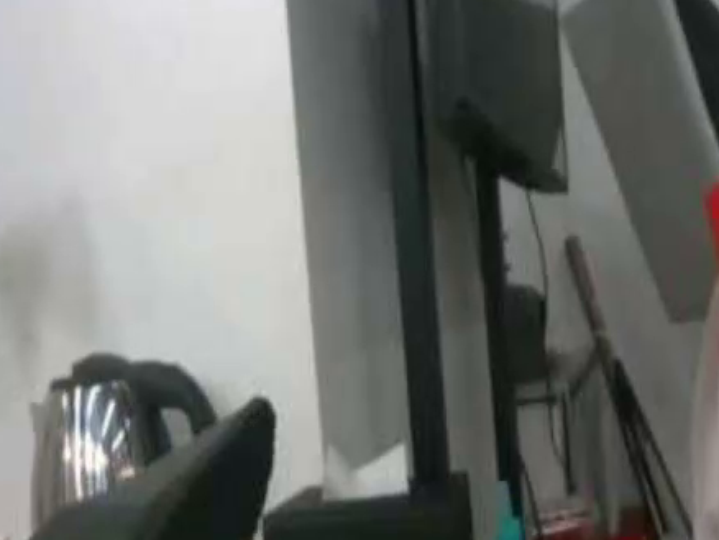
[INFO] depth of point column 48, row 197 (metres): 1.101
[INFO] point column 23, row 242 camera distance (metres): 1.115
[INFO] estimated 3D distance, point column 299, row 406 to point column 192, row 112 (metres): 0.294
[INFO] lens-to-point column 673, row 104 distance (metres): 1.689
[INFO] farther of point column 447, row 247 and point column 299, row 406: point column 447, row 247
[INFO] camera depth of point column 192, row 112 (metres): 1.030
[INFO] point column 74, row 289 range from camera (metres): 1.090
